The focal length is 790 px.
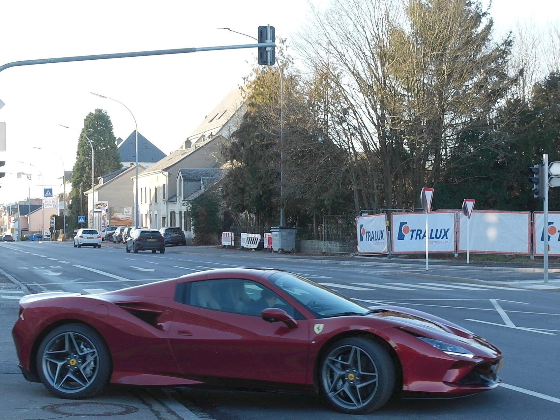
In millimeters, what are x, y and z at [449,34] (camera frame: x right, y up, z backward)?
(7562, 7830, -35405)

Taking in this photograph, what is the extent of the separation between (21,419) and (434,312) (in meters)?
9.09

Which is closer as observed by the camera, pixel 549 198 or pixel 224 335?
pixel 224 335

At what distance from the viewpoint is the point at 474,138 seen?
37.9 meters

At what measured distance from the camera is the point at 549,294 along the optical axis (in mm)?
18810

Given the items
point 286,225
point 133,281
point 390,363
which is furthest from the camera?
point 286,225

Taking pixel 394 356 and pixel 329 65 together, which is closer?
pixel 394 356

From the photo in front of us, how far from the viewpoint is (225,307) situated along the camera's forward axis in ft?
23.4

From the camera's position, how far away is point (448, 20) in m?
35.5

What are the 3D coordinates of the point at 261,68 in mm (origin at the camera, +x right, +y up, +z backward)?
(-1151, 8780, -48897)

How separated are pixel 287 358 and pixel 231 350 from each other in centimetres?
50

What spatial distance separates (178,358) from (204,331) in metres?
0.34

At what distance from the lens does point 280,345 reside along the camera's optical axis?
22.4 feet

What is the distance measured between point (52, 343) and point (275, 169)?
111 ft

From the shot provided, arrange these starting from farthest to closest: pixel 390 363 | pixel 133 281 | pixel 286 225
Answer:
pixel 286 225, pixel 133 281, pixel 390 363

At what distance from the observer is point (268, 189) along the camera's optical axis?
47718 millimetres

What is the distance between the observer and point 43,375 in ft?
24.0

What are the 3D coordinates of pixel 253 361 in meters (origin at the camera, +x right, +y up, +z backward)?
(-0.23, -1.32, -6.88)

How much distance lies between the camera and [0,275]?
23807mm

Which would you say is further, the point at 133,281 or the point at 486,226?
the point at 486,226

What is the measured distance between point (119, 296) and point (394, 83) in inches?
1191

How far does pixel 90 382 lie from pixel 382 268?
22.3 meters

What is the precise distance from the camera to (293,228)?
44.0 meters
